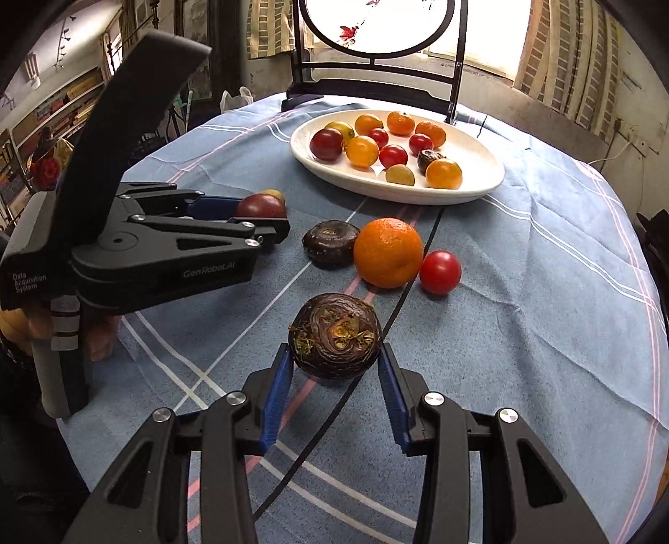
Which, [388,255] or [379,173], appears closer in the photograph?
[388,255]

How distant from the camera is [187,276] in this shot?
0.086 m

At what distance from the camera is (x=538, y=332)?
14.4cm

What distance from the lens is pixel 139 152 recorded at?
2.059 metres

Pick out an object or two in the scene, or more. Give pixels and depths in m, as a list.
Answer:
- brown chestnut [335, 335]: 0.110 m

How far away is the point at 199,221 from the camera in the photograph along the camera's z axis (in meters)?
0.112

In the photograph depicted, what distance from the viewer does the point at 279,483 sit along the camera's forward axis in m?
0.098

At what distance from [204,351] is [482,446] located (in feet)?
0.503

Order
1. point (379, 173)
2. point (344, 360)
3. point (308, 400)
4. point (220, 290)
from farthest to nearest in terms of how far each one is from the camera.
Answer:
point (379, 173), point (220, 290), point (308, 400), point (344, 360)

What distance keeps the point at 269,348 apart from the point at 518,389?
0.521 ft

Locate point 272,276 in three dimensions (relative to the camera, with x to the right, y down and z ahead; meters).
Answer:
(-0.046, -0.006, 0.180)

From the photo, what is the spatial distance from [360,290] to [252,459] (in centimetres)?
12.5

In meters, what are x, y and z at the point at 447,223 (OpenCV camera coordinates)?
(0.099, -0.055, 0.210)

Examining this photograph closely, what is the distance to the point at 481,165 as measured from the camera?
26.2 cm

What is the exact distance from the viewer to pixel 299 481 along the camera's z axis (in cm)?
9.9

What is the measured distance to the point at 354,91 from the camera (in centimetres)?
42.6

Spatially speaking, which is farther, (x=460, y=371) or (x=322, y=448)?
(x=460, y=371)

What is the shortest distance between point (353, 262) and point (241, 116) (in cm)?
45.6
